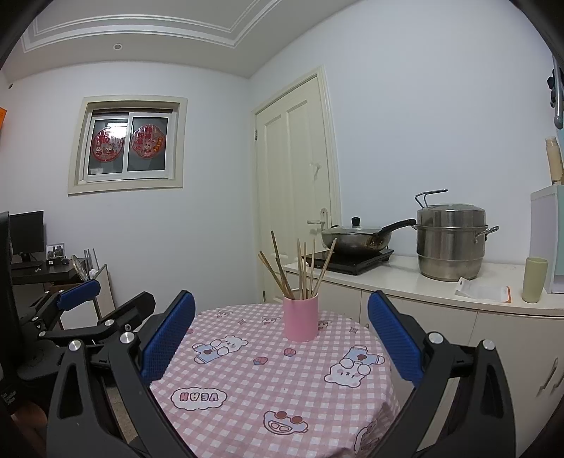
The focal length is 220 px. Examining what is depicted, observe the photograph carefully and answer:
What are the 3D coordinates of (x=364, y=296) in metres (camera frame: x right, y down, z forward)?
(0.259, 0.207, 0.623)

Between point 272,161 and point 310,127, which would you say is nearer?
point 310,127

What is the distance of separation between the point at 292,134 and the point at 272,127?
0.969 feet

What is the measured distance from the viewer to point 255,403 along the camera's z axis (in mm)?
259

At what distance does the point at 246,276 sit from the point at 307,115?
1.483 meters

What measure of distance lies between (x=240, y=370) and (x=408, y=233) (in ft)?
3.093

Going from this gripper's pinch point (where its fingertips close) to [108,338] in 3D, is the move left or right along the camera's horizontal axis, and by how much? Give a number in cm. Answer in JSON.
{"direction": "left", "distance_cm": 9.0}

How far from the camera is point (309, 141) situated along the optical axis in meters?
1.408

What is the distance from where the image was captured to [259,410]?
243mm

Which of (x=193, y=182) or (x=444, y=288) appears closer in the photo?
(x=444, y=288)

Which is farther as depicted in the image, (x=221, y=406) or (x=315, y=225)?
(x=315, y=225)

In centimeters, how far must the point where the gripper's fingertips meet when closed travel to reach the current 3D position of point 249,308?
58.4

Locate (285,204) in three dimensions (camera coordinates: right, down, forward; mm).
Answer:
(32, -192, 1671)

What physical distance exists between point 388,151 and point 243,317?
1.002 m

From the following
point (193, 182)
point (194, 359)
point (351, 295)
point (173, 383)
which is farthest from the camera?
point (193, 182)

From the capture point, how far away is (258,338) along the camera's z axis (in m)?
0.472

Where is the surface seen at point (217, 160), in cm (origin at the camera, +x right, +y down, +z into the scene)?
(-56.9, -61.8, 182.2)

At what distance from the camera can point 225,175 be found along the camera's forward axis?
187.3 centimetres

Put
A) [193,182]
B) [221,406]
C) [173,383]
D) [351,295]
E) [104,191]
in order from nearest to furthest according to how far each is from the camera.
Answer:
[221,406] → [173,383] → [351,295] → [104,191] → [193,182]

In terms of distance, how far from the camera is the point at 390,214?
1006 mm

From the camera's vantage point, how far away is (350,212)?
120.8 centimetres

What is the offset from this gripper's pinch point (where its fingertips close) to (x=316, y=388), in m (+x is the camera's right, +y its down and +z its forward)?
(0.057, 0.227, 0.159)

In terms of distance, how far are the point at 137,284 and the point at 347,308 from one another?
1.559m

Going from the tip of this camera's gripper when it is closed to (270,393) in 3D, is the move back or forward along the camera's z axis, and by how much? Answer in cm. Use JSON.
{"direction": "forward", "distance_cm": 15.4}

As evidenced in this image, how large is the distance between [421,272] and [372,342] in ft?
1.244

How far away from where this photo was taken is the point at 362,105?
41.11 inches
